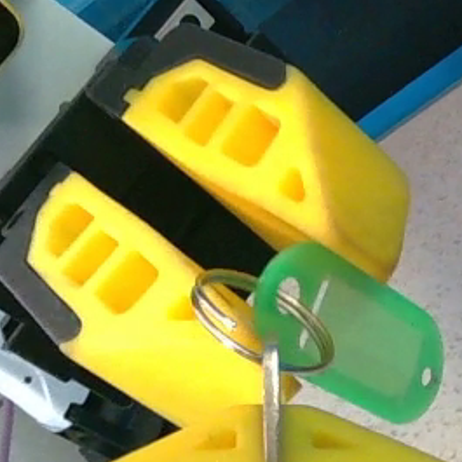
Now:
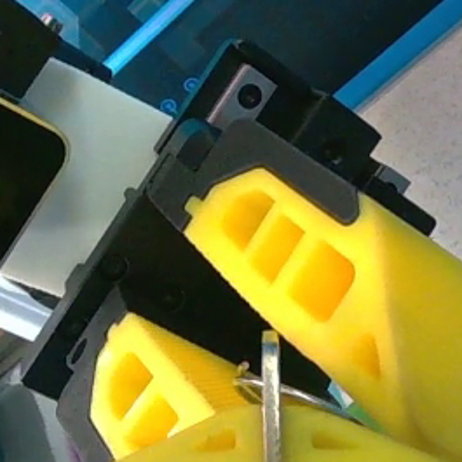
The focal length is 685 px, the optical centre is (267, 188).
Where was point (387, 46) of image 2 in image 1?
[363, 115]
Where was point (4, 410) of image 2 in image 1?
out of view
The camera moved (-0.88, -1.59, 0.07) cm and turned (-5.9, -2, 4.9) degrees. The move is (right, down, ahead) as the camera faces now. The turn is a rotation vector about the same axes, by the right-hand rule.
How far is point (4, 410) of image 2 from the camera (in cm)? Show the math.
Same point in image 1: out of view, so can't triangulate
Depth ≈ 87.3 cm
